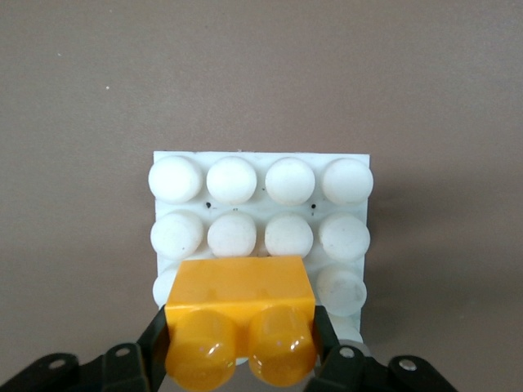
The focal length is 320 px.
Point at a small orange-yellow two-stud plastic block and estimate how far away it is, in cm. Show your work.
Pixel: (234, 308)
Edges: (168, 325), (311, 322)
Span in the image = sqrt((311 - 168)^2 + (325 - 322)^2) = 143 px
Actual span: about 6.0 cm
Depth = focal length * actual span / span in the image = 320 * 6.0 / 143 = 13.4 cm
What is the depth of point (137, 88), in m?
0.186
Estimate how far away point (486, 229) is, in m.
0.197
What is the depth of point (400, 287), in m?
0.202
